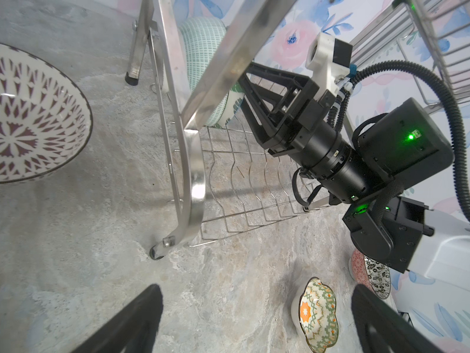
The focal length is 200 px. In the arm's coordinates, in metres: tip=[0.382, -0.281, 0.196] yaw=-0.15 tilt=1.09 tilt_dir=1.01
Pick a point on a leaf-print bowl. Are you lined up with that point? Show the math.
Leaf-print bowl: at (313, 305)
Spot straight below the gripper: (158, 294)
Offset right in the image ≈ 0.264 m
Offset up in the image ≈ -0.019 m
Image right, in the arm's axes = (cos(yaw), sin(yaw)) = (cos(-0.15), sin(-0.15)) = (0.989, -0.149)
Image up, in the arm's axes = (-sin(yaw), cos(yaw)) = (0.149, 0.989)
Move = offset right · image right + offset up · image up = 0.264 · (0.989, -0.149) + (-0.019) · (0.149, 0.989) = (0.258, -0.058) m
Target = tip + move = (0.382, -0.281) + (0.258, -0.058) = (0.640, -0.339) m
Length of the move = √(0.258² + (-0.058)²) = 0.264 m
Lined up (within 0.02 m)? 0.264 ≥ 0.02, so no
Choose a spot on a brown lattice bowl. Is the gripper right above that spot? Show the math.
Brown lattice bowl: at (35, 106)
Spot straight below the gripper: (158, 294)
Offset right in the image ≈ -0.152 m
Offset up in the image ≈ 0.153 m
Image right, in the arm's axes = (cos(yaw), sin(yaw)) = (cos(-0.15), sin(-0.15)) = (0.989, -0.149)
Image up, in the arm's axes = (-sin(yaw), cos(yaw)) = (0.149, 0.989)
Move = offset right · image right + offset up · image up = -0.152 · (0.989, -0.149) + 0.153 · (0.149, 0.989) = (-0.128, 0.174) m
Target = tip + move = (0.382, -0.281) + (-0.128, 0.174) = (0.254, -0.107) m
Length of the move = √((-0.128)² + 0.174²) = 0.216 m
Lined up (within 0.02 m)? 0.216 ≥ 0.02, so no
